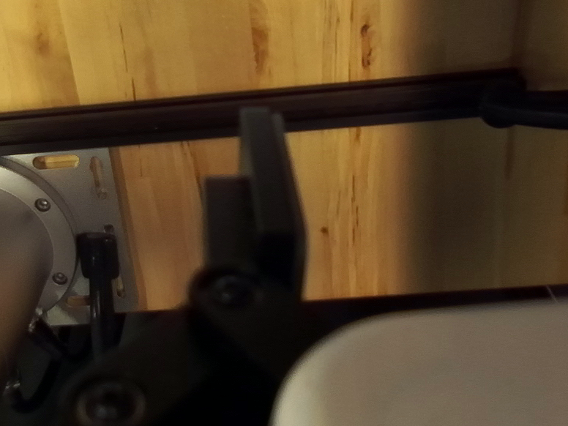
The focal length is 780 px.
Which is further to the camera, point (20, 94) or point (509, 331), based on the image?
point (20, 94)

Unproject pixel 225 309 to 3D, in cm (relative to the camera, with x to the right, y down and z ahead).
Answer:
(-0.8, 1.2, 10.1)

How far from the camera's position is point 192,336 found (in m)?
0.103

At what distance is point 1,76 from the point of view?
43.6 cm

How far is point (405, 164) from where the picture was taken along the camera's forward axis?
18.76 inches

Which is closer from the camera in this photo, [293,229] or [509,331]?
[509,331]

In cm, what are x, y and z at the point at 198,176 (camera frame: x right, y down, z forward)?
(-5.3, -2.2, 47.4)

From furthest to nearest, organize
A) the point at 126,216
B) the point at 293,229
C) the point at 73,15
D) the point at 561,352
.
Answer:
the point at 126,216 > the point at 73,15 > the point at 293,229 > the point at 561,352

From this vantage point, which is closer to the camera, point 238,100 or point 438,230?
point 238,100

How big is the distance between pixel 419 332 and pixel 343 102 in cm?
37.6

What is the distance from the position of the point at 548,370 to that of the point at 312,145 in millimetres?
394

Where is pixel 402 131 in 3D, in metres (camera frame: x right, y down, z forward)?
(0.068, -0.048, 0.465)

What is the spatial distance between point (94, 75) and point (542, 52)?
25.1 centimetres

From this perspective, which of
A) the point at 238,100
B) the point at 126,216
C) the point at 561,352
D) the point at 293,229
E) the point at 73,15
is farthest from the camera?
the point at 126,216

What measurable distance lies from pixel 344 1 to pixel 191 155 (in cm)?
12.7

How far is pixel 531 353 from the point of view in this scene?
0.258ft

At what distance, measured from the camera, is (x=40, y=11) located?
41.7cm

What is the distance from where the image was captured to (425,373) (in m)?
0.076

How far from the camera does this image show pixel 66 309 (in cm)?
51.5

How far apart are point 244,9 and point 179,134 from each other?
8.1 centimetres

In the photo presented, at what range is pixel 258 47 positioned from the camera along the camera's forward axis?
1.424 ft

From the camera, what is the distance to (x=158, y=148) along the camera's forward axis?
463mm

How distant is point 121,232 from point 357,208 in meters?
0.150
